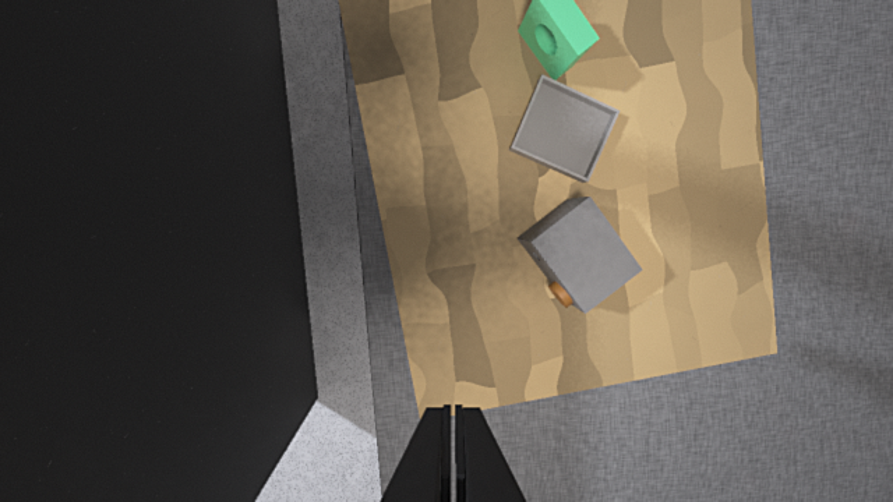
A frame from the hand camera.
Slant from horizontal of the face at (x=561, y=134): 0°
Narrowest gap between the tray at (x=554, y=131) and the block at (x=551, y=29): 0.5 cm
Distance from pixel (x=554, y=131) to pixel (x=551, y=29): 9.7 cm
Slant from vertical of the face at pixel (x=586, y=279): 90°
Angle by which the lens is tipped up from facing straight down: 6°
